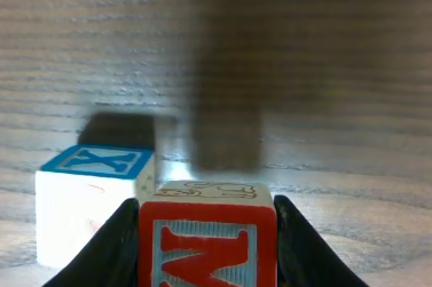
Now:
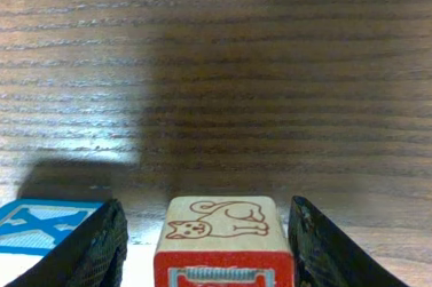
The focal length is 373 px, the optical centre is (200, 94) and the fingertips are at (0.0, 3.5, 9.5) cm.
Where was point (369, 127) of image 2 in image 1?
[369, 91]
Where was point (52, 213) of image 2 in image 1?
[107, 153]
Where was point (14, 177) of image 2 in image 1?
[75, 127]
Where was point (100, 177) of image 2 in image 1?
[145, 128]
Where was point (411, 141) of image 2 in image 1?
[405, 103]
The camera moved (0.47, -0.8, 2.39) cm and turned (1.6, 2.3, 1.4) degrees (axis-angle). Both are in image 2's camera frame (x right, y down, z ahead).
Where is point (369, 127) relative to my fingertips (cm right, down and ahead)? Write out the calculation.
Match in image 1: (369, 91)
Lens distortion: small
Without the rotation = (369, 91) rotated by (-1.6, -2.3, -1.4) degrees = (351, 98)
Parallax in y = 98 − 127 = -29 px
Pixels from centre = 98 − 94 = 4 px
Depth = (focal length × move down − pixels from centre × move ahead) ÷ parallax = (373 × (-0.8) − 4 × 2.39) ÷ (-29) = (-298.4 − 9.56) ÷ (-29) = -307.96 ÷ (-29) = 10.6 cm
Right of the camera = (x − centre x) × depth ÷ focal length = (369 − 200) × 10.6 ÷ 373 = 4.8 cm
Down from the camera = (y − centre y) × depth ÷ focal length = (127 − 94) × 10.6 ÷ 373 = 0.9 cm
From the fingertips = (right, down, depth) − fingertips = (4.8, 0.9, 10.6) − (0.0, 3.5, 9.5) = (4.8, -2.6, 1.1) cm
Between the fingers? no
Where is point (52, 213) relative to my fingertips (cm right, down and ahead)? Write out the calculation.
Match in image 1: (107, 153)
Lens distortion: small
Without the rotation = (107, 153) rotated by (-1.6, -2.3, -1.4) degrees = (92, 167)
Parallax in y = 167 − 213 = -46 px
Pixels from centre = 167 − 94 = 73 px
Depth = (focal length × move down − pixels from centre × move ahead) ÷ parallax = (373 × (-0.8) − 73 × 2.39) ÷ (-46) = (-298.4 − 174.47) ÷ (-46) = -472.87 ÷ (-46) = 10.3 cm
Right of the camera = (x − centre x) × depth ÷ focal length = (52 − 200) × 10.3 ÷ 373 = -4.1 cm
Down from the camera = (y − centre y) × depth ÷ focal length = (213 − 94) × 10.3 ÷ 373 = 3.3 cm
From the fingertips = (right, down, depth) − fingertips = (-4.1, 3.3, 10.3) − (0.0, 3.5, 9.5) = (-4.1, -0.2, 0.8) cm
Between the fingers? maybe
